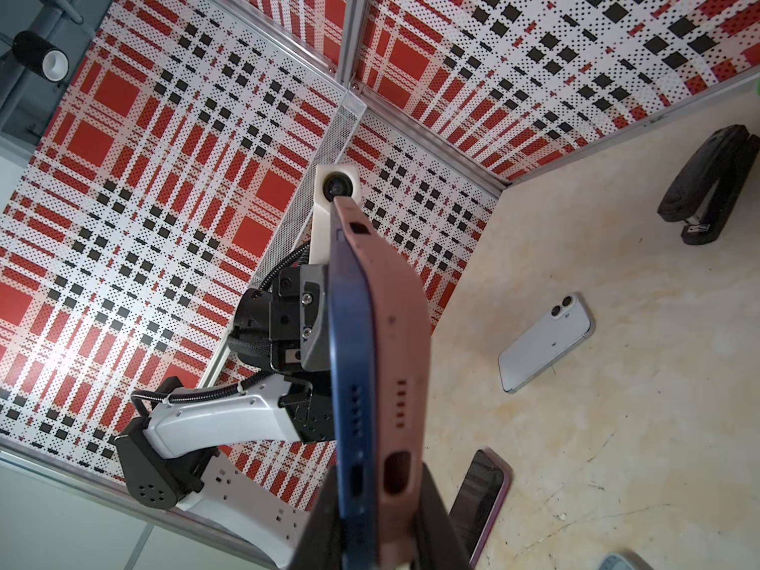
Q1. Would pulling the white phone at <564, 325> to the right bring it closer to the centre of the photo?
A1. no

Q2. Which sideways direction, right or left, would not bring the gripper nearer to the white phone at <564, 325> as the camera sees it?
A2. left

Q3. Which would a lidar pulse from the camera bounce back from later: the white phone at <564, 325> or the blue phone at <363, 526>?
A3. the white phone

